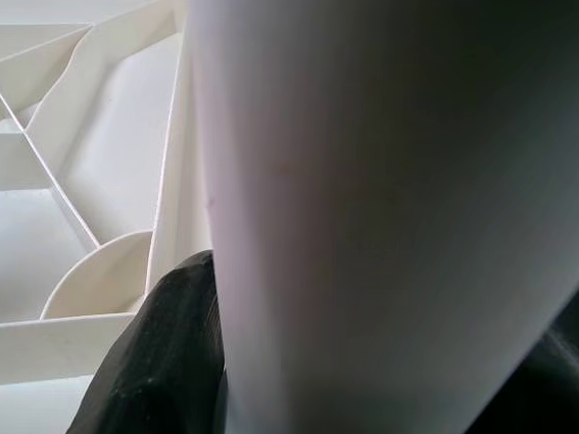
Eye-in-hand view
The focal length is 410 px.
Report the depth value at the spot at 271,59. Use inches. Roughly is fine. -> 2 inches.
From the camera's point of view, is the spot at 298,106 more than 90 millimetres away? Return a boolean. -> False
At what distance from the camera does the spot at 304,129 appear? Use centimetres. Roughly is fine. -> 5 centimetres.
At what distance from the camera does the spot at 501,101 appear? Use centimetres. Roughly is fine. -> 5 centimetres.
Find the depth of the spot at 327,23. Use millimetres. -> 46 millimetres.
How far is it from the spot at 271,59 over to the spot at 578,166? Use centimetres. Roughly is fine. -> 4 centimetres.
